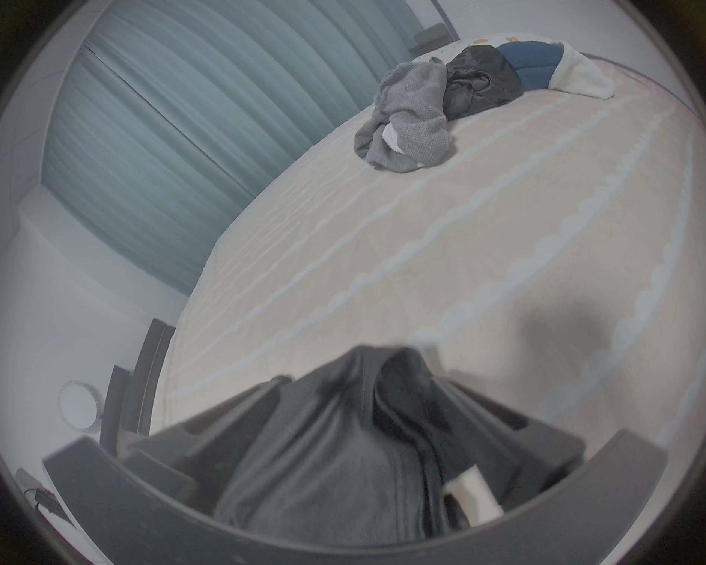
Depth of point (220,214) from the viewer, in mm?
approximately 1387 mm

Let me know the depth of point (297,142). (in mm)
approximately 1129 mm

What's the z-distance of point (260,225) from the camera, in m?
approximately 0.550 m

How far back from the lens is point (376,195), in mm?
approximately 245 mm

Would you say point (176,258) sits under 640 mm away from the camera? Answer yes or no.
no

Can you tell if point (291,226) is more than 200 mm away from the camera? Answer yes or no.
yes

